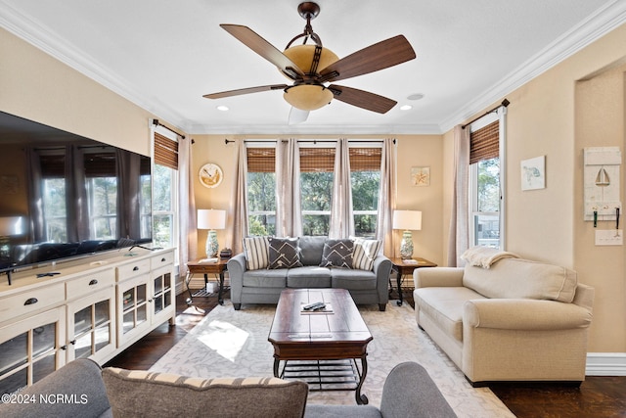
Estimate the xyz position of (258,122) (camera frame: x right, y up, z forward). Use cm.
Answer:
(-85, 135, 463)

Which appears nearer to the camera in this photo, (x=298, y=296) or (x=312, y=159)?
(x=298, y=296)

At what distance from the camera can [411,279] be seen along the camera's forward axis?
15.9ft

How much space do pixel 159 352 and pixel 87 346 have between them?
0.69 metres

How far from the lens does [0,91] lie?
2.02 metres

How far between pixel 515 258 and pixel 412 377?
92.5 inches

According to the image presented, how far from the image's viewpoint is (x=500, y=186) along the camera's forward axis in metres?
3.30

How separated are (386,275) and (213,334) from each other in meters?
2.14

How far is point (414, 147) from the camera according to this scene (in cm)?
487

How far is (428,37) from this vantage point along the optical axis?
2342 mm

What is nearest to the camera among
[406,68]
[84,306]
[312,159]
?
[84,306]

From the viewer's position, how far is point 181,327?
10.8 ft

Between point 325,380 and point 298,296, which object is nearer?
point 325,380

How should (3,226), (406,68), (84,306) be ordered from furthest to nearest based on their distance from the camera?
(406,68) > (84,306) > (3,226)

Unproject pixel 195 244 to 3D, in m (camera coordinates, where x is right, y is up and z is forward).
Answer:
(-1.86, -0.55, 4.65)

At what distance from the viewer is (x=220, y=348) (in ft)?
9.05

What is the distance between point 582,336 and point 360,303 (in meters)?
2.18

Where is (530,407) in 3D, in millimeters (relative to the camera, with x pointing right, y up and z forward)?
(1443, -1317, 1959)

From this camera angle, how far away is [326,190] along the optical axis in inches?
195

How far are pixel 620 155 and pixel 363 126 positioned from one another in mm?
3057

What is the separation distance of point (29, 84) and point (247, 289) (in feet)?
9.38

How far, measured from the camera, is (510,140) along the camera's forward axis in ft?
10.3
